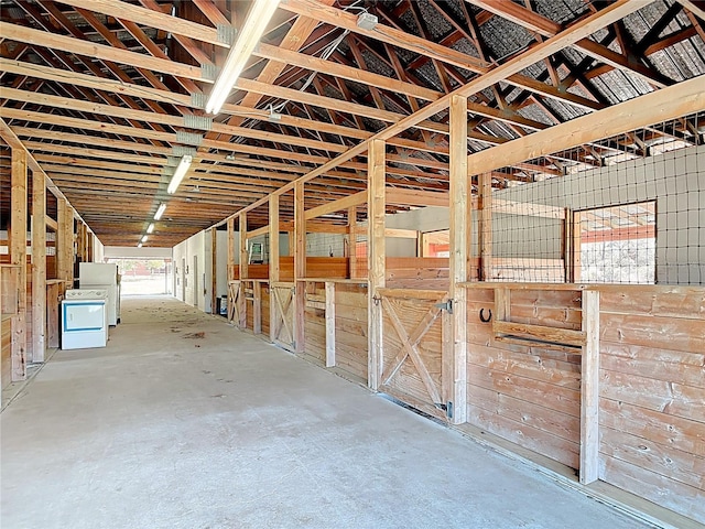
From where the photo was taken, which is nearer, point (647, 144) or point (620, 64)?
point (620, 64)

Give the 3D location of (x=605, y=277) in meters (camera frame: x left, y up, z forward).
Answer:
(-3.90, -0.20, 6.51)

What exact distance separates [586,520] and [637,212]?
16.9 feet

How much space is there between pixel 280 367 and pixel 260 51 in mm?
3815

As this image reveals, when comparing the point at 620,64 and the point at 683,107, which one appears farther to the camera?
the point at 620,64

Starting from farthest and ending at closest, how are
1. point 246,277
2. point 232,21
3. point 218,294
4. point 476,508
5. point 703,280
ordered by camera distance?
point 218,294, point 246,277, point 703,280, point 232,21, point 476,508

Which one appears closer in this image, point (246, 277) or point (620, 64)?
point (620, 64)

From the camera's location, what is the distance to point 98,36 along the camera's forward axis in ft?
13.3

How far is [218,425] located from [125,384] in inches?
76.6

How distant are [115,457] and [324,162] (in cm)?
414

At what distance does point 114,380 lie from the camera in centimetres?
483

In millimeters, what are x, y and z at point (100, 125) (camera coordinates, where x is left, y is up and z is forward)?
(2602, 1440, 4359)

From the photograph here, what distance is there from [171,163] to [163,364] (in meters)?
2.77

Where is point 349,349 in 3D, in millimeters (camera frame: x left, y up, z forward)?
(34, -1049, 5184)

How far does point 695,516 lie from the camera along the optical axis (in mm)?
2010

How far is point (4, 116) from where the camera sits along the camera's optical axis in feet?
12.8

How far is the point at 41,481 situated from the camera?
2.47 metres

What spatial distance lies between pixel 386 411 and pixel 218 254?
31.0 ft

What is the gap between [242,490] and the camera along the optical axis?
7.73 ft

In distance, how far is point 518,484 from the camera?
7.98 ft

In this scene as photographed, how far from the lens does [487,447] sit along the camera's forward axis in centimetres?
293

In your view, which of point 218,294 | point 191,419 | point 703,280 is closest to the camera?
point 191,419

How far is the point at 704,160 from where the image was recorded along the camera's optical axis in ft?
15.4
